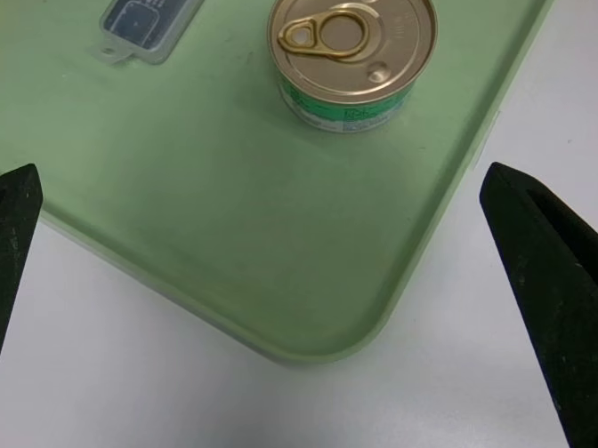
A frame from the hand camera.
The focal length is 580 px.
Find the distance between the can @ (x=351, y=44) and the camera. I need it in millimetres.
235mm from the camera.
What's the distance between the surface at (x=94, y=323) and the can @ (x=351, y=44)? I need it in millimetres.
It's about 161mm.
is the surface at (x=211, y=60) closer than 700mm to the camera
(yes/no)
Yes.
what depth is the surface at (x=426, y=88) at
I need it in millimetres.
Looks like 267mm.
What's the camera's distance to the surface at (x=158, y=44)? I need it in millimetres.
260mm.
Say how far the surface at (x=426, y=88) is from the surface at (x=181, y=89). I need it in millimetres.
About 112mm.
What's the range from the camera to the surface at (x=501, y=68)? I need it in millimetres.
It's about 268mm away.
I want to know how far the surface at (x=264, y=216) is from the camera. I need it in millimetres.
Somewhere near 255mm.
